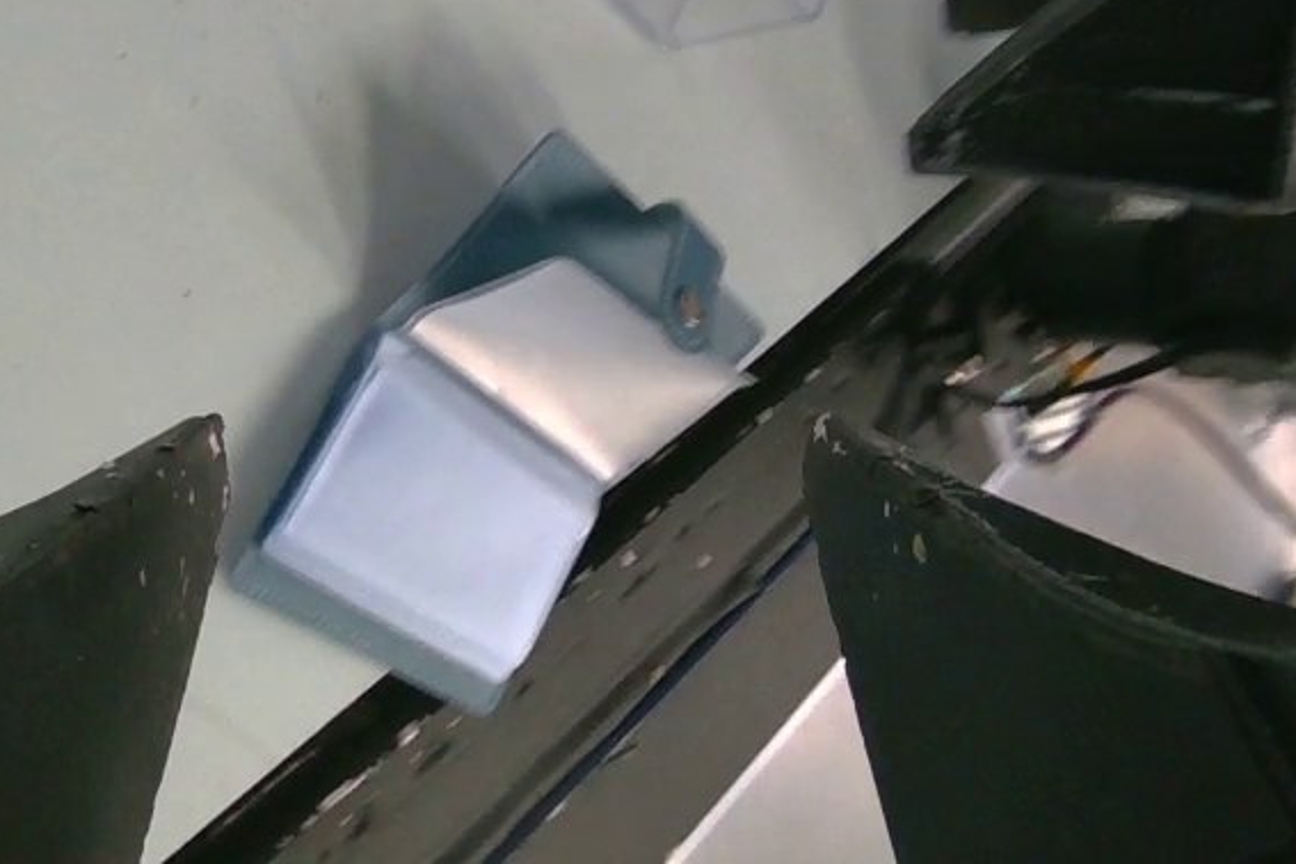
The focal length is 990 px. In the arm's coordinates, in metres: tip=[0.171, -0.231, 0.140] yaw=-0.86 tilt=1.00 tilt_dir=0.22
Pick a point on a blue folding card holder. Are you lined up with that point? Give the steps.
Blue folding card holder: pixel (458, 504)
Where the gripper would land if lowered straight down: (213, 378)
Offset right in the image ≈ 0.068 m
Offset up in the image ≈ -0.040 m
Image right, in the arm's axes = (cos(yaw), sin(yaw)) = (cos(-0.86), sin(-0.86)) = (0.652, -0.758)
Image up, in the arm's axes = (-sin(yaw), cos(yaw)) = (0.758, 0.652)
Move = offset right · image right + offset up · image up = 0.068 · (0.652, -0.758) + (-0.040) · (0.758, 0.652) = (0.014, -0.078) m
Goal = tip + move = (0.171, -0.231) + (0.014, -0.078) = (0.185, -0.309) m
Length of the move = √(0.014² + (-0.078)²) = 0.079 m
Lined up (within 0.02 m)? 0.079 ≥ 0.02, so no
